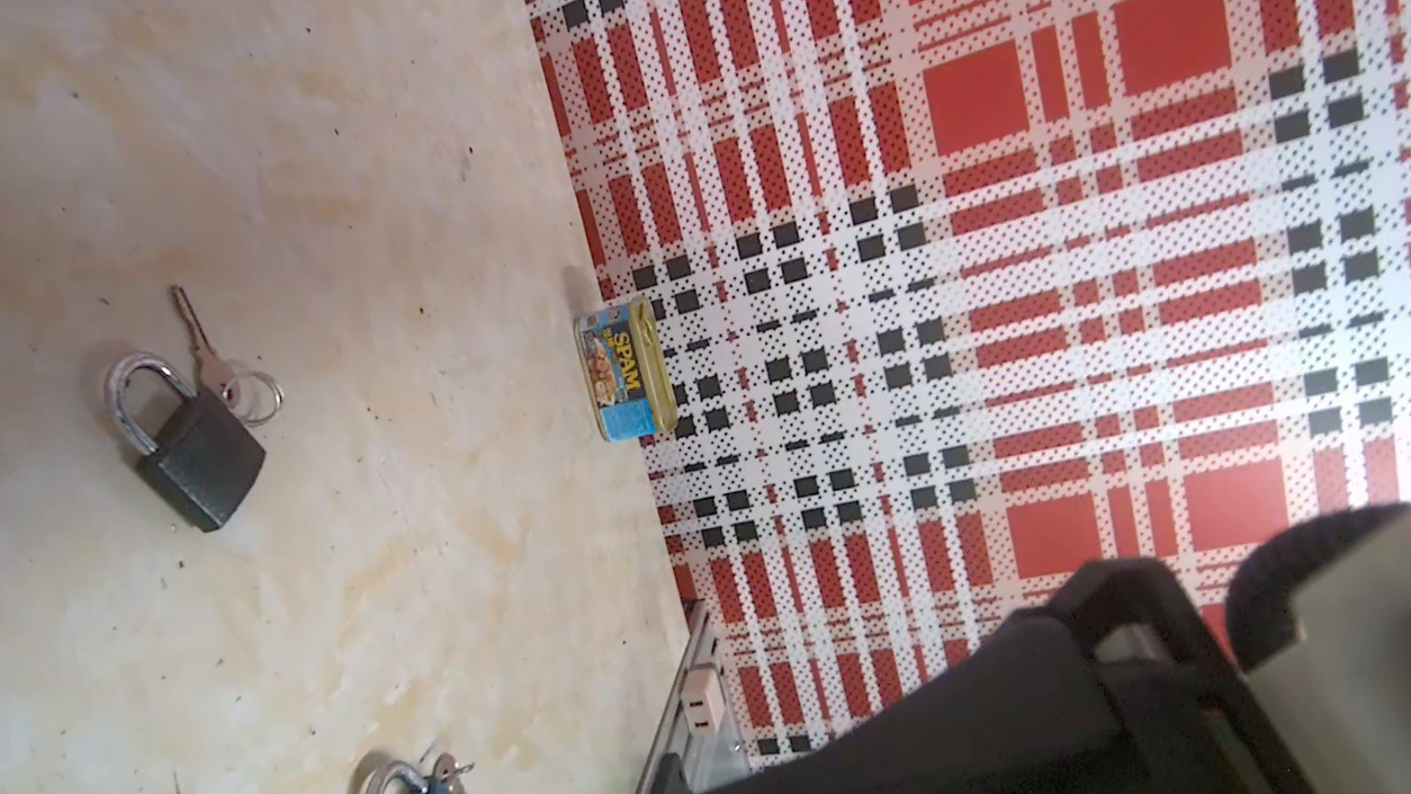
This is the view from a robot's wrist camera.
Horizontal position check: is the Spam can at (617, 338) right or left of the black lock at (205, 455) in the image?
Right
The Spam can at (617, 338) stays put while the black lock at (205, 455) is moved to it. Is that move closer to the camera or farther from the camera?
Farther
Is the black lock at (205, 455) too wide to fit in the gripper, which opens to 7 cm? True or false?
False
